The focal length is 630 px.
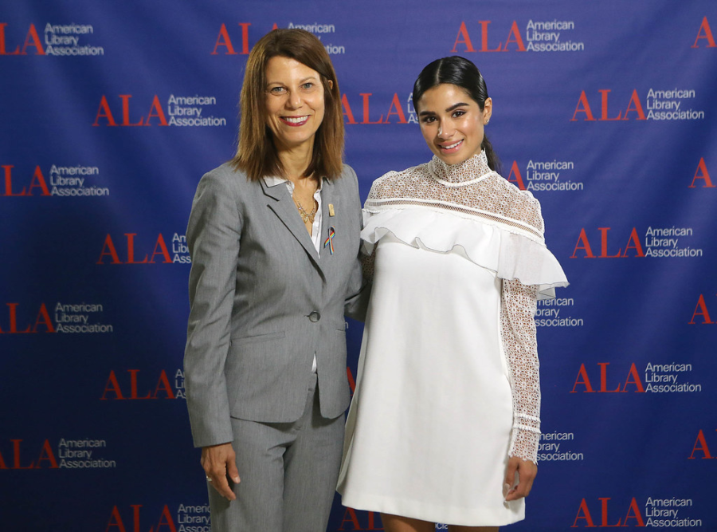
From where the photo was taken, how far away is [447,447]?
166 centimetres

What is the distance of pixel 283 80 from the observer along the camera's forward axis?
5.16ft

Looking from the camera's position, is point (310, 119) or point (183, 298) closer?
point (310, 119)

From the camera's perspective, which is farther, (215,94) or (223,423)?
(215,94)

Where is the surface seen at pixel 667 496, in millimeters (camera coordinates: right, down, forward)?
(1386, 1034, 2844)

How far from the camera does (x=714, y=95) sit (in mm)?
2730

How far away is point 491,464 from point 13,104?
2456 mm

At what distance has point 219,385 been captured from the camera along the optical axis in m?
1.52

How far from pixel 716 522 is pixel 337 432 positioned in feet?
7.11

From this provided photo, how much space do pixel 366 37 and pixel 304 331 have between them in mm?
1673

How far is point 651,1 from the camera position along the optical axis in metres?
2.71

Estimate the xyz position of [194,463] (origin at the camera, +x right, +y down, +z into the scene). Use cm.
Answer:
(-73, 89, 284)

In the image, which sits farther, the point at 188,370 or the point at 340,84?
the point at 340,84

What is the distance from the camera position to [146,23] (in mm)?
2721

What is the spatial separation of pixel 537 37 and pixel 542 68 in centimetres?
13

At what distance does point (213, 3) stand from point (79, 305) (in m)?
1.43

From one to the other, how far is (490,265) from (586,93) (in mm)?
1500

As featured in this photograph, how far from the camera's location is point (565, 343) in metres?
2.81

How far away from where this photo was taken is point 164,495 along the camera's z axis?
9.32 ft

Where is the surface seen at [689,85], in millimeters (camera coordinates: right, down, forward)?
(1433, -779, 2742)

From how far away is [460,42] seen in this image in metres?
2.75
